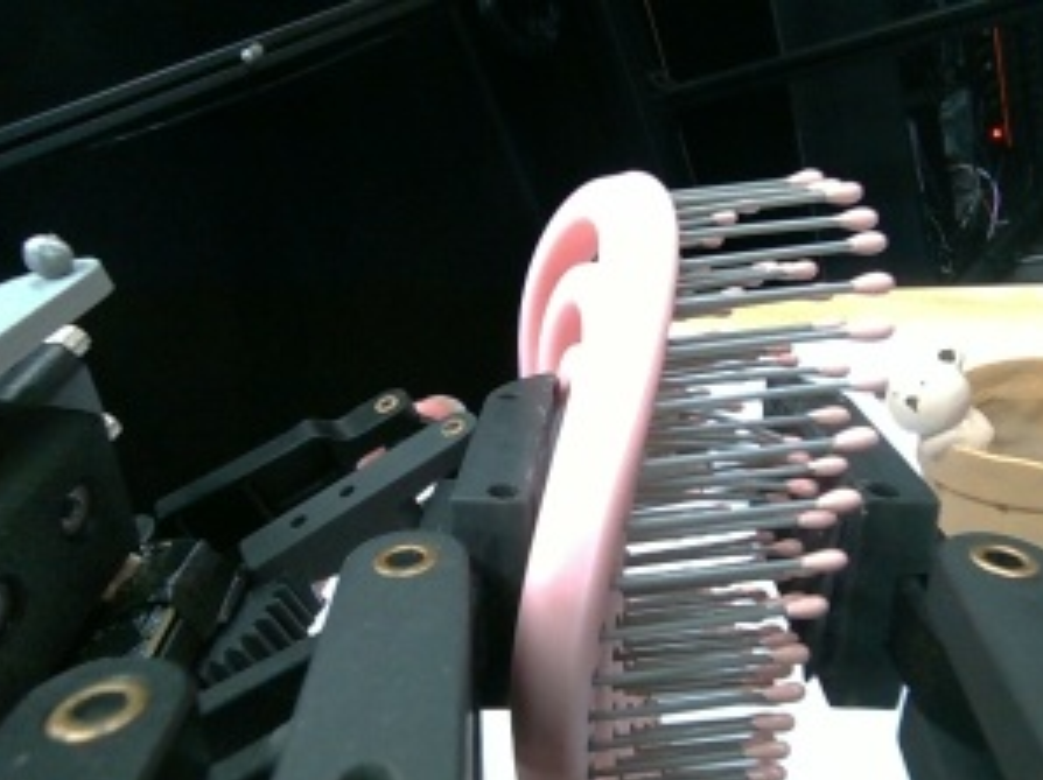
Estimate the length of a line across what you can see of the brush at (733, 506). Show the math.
Actual size ≈ 3.4 cm
Endpoints: (544, 502), (855, 509)
Size in the image = √((855 - 544)² + (509 - 502)²) = 311 px
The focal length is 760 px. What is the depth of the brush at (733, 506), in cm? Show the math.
Depth = focal length · actual size / size in the image = 760 · 3.4 / 311 = 8.3 cm
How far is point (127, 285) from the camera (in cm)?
99.0
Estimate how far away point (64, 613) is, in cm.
10.7
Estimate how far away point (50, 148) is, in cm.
91.2
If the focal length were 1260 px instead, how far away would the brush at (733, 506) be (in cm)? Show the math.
Depth = focal length · actual size / size in the image = 1260 · 3.4 / 311 = 13.8 cm
